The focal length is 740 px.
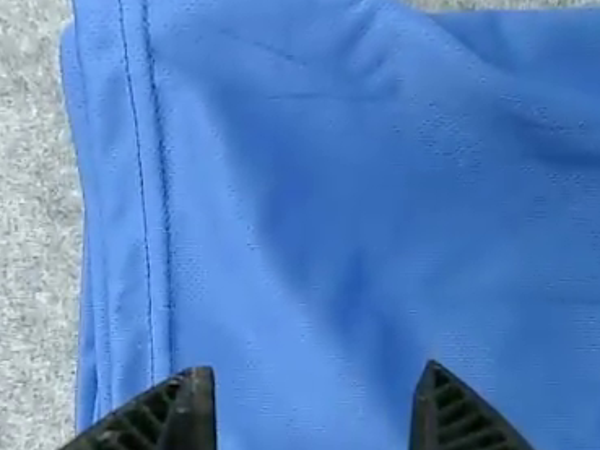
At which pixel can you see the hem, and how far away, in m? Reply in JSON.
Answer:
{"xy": [132, 179], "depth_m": 0.203}

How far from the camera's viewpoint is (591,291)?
227mm

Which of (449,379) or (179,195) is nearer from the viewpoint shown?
(449,379)

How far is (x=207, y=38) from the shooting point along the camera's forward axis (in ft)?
0.668

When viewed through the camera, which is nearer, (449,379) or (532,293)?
(449,379)

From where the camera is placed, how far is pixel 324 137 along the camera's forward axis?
21.1 cm

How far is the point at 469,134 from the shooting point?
217 millimetres

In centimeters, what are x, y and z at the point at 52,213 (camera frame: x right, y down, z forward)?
(-6.8, -0.3, 20.1)

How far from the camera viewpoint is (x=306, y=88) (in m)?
0.209

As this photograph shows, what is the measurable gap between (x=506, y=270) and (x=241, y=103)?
0.091m

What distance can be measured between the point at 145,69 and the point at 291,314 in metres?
0.080

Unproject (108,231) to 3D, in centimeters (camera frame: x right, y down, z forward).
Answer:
(-5.4, 0.2, 20.4)

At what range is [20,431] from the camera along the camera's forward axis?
0.204 metres

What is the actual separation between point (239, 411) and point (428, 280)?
6.7cm

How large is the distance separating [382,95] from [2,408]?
0.458 ft

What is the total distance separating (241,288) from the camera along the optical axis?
0.692 ft

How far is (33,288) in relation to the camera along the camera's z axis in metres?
0.202
